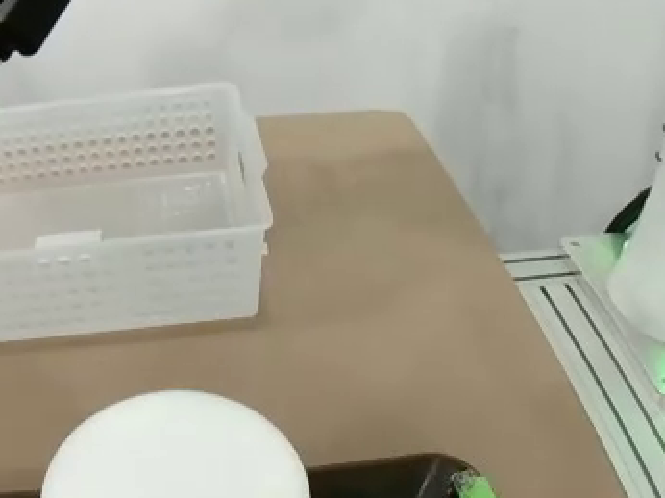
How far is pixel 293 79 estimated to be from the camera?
44.12 inches

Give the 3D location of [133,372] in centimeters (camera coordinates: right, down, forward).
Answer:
(-11.6, 7.2, 39.4)

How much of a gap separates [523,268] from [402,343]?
19.9 cm

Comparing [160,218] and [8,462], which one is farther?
[160,218]

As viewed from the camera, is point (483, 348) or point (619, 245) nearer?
point (483, 348)

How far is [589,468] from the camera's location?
345mm

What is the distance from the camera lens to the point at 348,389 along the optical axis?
389 mm

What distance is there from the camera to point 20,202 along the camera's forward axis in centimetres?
53.1

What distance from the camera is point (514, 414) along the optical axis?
37.9 centimetres

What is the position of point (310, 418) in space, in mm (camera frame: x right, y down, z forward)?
(-11, 91, 371)

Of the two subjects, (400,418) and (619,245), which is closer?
(400,418)

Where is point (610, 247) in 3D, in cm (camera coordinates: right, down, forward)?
(24.7, -0.6, 58.7)

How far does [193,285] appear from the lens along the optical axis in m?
0.41

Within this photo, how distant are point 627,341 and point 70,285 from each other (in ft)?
1.30

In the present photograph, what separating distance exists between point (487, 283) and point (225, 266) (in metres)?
0.19

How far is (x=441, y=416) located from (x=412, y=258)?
15.0 cm

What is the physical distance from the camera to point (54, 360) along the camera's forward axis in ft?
1.31

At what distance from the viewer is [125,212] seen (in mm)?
524

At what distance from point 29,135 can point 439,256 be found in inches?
13.04

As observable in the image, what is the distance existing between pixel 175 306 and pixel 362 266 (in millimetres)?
139

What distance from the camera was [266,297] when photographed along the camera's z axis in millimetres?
453
